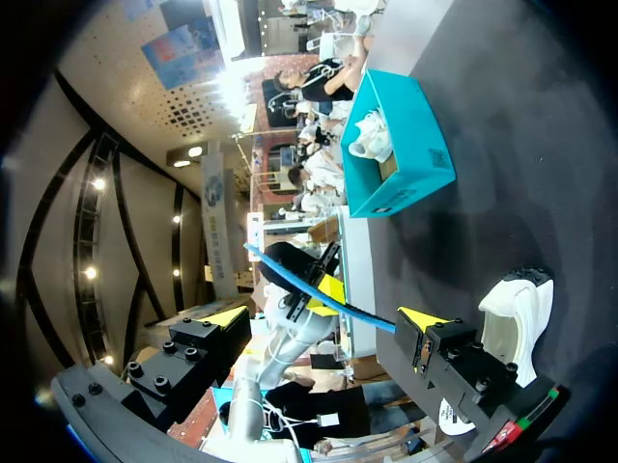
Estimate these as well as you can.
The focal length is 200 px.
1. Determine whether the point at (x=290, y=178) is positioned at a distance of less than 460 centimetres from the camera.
Yes
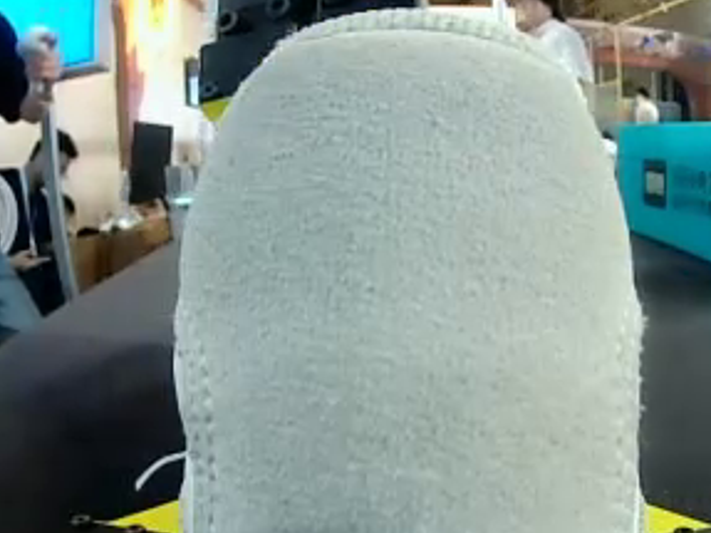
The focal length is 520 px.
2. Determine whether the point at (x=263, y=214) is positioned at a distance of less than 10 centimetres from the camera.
Yes
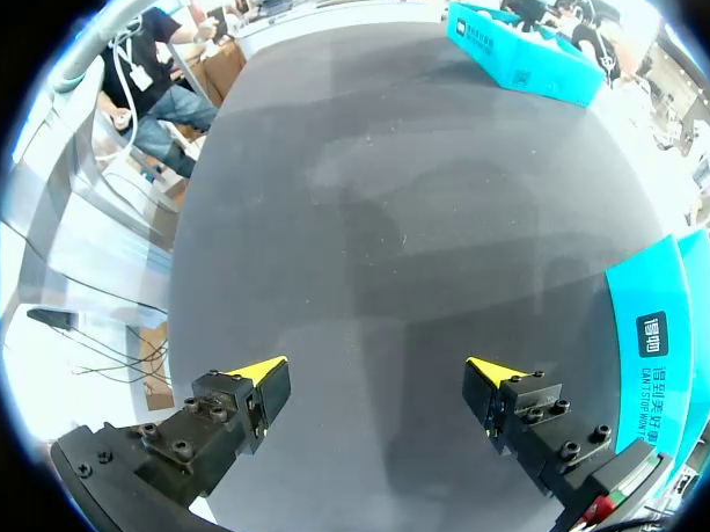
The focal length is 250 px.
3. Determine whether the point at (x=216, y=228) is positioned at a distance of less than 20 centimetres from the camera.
No
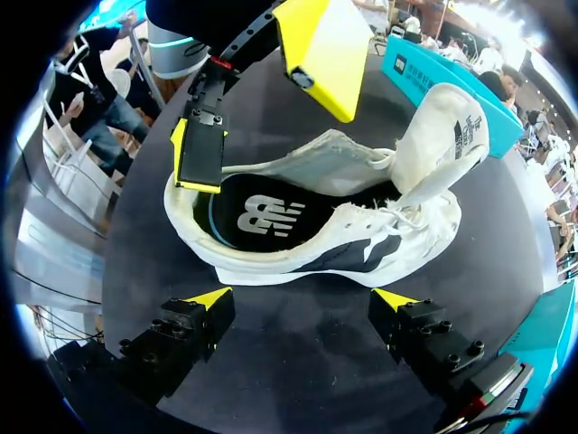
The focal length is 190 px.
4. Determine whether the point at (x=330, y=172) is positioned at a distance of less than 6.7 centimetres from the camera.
No
